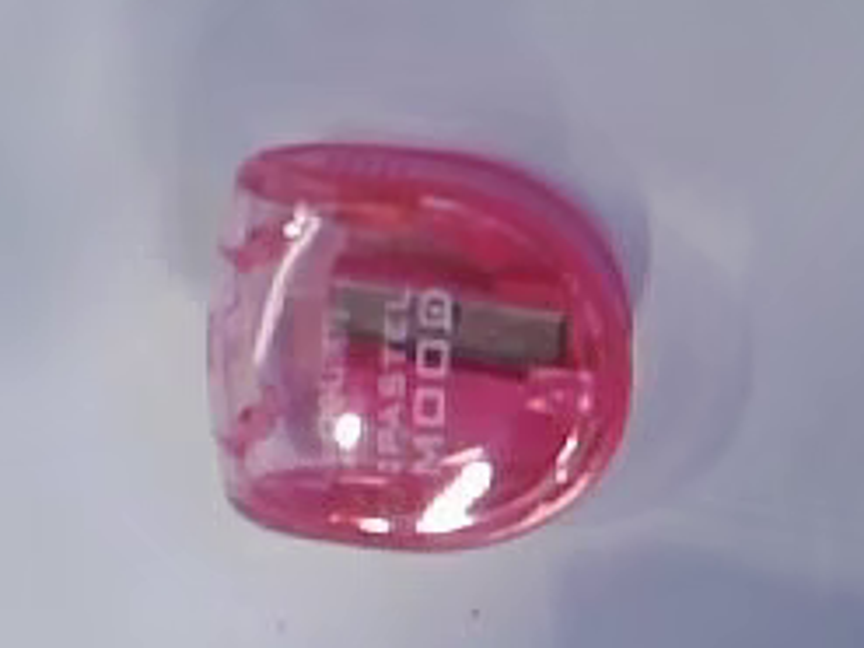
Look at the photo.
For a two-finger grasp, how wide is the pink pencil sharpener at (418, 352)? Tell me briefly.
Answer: Just about 0.040 m.
